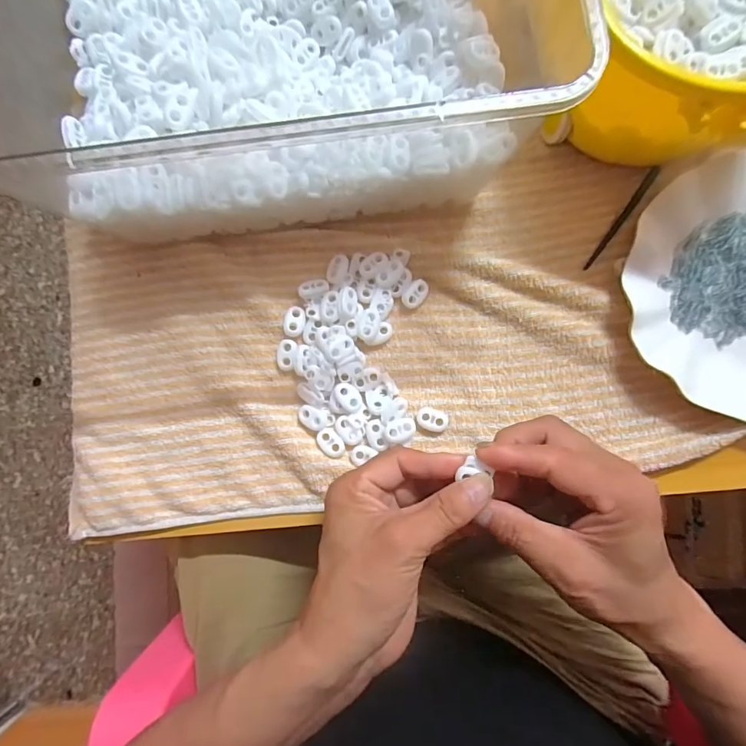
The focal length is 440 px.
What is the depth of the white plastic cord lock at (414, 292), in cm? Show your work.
Edge pixels: (425, 282), (405, 307)
Physical size ≈ 2.3 cm
Size in the image = √((425 - 405)² + (307 - 282)²) = 32 px
Depth = focal length × physical size / size in the image = 440 × 2.3 / 32 = 31.6 cm
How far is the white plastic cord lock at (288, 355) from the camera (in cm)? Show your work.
Edge pixels: (289, 339), (283, 371)
Physical size ≈ 2.4 cm
Size in the image = √((289 - 283)² + (371 - 339)²) = 33 px
Depth = focal length × physical size / size in the image = 440 × 2.4 / 33 = 32.0 cm
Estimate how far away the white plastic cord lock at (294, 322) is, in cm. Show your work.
Edge pixels: (294, 306), (294, 338)
Physical size ≈ 2.3 cm
Size in the image = 338 - 306 = 32 px
Depth = focal length × physical size / size in the image = 440 × 2.3 / 32 = 31.6 cm
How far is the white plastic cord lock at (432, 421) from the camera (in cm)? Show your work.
Edge pixels: (415, 420), (448, 420)
Physical size ≈ 2.4 cm
Size in the image = 448 - 415 = 33 px
Depth = focal length × physical size / size in the image = 440 × 2.4 / 33 = 32.0 cm
